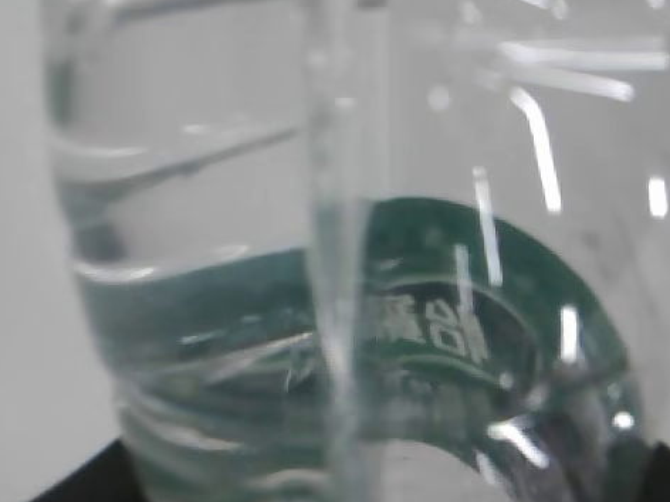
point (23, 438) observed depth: 27.9 centimeters.
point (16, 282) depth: 27.9 centimeters.
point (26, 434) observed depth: 27.9 centimeters.
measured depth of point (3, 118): 27.8 centimeters.
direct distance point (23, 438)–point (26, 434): 0.2 centimeters.
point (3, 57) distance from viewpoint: 27.8 centimeters.
